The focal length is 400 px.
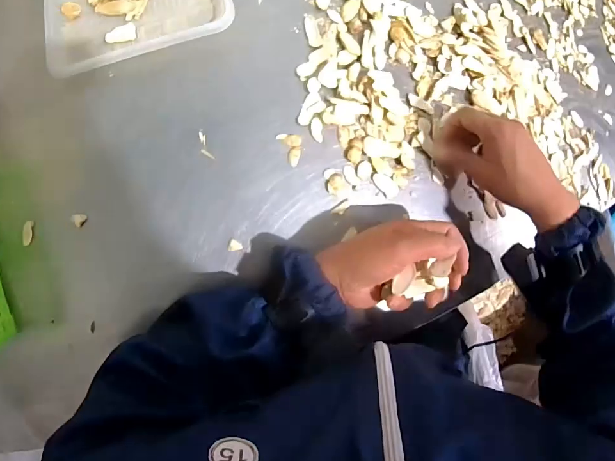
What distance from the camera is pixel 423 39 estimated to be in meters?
0.411

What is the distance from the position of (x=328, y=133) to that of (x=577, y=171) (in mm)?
369

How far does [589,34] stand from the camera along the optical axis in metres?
0.479

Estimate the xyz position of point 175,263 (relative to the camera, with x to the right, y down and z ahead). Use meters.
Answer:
(-0.129, 0.035, 0.370)

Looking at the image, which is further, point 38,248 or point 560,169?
point 560,169

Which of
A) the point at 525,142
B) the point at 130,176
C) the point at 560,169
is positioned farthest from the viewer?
the point at 560,169

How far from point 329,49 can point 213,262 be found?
25.2cm

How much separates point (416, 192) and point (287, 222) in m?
0.144

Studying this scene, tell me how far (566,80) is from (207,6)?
1.664 ft

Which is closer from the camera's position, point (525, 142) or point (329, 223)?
point (525, 142)

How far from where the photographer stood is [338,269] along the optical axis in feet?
1.103

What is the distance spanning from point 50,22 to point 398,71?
39.6cm

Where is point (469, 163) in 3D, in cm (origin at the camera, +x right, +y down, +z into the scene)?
(15.8, -6.3, 35.7)

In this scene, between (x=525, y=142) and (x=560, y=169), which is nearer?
(x=525, y=142)

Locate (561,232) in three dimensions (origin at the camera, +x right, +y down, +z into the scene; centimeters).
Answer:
(23.5, 0.9, 31.3)

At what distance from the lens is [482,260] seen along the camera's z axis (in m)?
0.436

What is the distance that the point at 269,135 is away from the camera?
385 mm

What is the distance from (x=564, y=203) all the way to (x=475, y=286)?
0.520 ft

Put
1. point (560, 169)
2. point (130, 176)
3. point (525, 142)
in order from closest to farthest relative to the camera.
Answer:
1. point (525, 142)
2. point (130, 176)
3. point (560, 169)

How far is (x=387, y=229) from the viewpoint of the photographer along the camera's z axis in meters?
0.338

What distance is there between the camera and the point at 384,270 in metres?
0.333

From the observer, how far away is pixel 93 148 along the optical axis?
0.355m

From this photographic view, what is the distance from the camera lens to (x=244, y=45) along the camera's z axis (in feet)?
1.236
